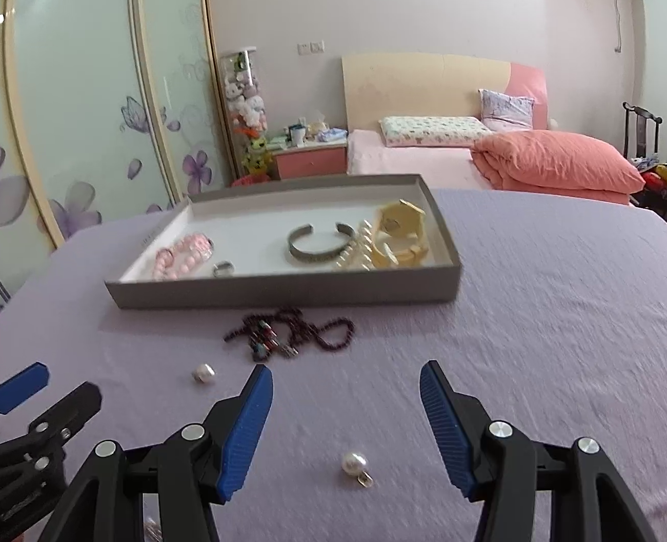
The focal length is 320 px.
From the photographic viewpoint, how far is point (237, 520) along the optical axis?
0.381 ft

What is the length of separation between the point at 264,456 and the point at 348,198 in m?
0.312

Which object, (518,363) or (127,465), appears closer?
(127,465)

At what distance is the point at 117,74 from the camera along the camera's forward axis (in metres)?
0.911

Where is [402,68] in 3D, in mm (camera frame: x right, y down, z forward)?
(423, -1305, 1698)

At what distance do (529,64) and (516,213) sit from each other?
2199 millimetres

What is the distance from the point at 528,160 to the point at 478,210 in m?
0.811

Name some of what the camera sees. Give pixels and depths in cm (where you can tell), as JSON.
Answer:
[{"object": "open silver cuff bangle", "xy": [323, 254]}, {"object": "orange quilt", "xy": [558, 161], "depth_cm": 87.4}, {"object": "bed", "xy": [399, 156], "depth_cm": 148.9}, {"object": "lilac tablecloth", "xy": [552, 366], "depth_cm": 16.5}, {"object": "pearl strand", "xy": [355, 251]}, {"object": "pearl pendant", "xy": [355, 466], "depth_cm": 13.4}]

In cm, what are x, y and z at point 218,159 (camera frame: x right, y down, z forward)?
(-77.3, -75.6, 193.8)

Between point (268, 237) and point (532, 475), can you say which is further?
point (268, 237)

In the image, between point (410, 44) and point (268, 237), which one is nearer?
point (268, 237)

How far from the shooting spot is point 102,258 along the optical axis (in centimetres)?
37.3

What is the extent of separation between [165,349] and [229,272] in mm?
98

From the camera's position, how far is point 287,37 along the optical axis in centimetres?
165.6

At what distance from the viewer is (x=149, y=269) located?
1.039 feet

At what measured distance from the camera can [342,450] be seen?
146 millimetres

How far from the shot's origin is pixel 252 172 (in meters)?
2.020

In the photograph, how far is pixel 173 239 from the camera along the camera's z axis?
1.210 ft
